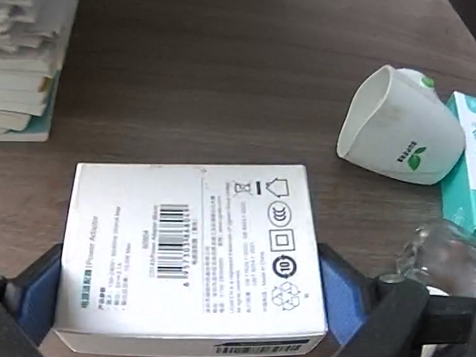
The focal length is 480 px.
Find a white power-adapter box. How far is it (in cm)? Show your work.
Location: (194, 238)
Opposite edges: (62, 260), (320, 262)
Size in the image = √((320 − 62)² + (262 − 260)²) = 258 px
True size ≈ 7.4 cm
Depth = focal length × true size / size in the image = 480 × 7.4 / 258 = 13.8 cm
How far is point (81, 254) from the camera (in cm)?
13.5
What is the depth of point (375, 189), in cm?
23.4
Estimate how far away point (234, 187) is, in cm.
14.6
